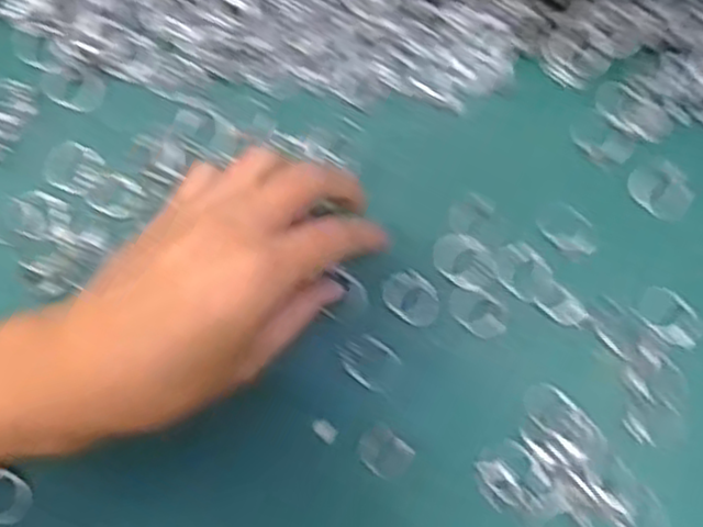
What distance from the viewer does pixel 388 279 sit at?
36.3cm

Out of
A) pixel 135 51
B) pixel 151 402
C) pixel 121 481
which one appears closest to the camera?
pixel 151 402

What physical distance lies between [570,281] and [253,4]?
19.3 cm

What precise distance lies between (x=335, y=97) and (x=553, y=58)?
0.108 metres

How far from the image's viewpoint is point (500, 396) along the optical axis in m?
0.356

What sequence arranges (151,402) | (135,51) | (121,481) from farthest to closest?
1. (135,51)
2. (121,481)
3. (151,402)

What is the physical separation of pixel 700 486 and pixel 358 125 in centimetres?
22.2

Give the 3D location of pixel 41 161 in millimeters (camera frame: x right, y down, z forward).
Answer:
(-143, -47, 366)

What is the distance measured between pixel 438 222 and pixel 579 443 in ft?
0.377

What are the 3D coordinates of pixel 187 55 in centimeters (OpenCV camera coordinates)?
(-7.7, -9.7, 37.4)

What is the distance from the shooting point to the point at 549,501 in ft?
1.119

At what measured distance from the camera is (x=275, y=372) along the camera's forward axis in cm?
34.5

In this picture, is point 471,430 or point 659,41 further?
point 659,41

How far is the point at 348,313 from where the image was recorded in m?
0.355

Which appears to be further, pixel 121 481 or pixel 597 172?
pixel 597 172

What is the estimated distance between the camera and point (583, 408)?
1.169 feet

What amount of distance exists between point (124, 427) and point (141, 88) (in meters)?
0.175

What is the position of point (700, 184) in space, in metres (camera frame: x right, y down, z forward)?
(0.165, -0.037, 0.386)

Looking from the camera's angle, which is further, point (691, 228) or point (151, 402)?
point (691, 228)

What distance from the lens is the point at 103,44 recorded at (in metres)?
0.367

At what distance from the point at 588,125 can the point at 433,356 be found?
0.137 m

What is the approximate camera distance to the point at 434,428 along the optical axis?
0.350 metres

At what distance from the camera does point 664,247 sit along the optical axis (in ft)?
1.243
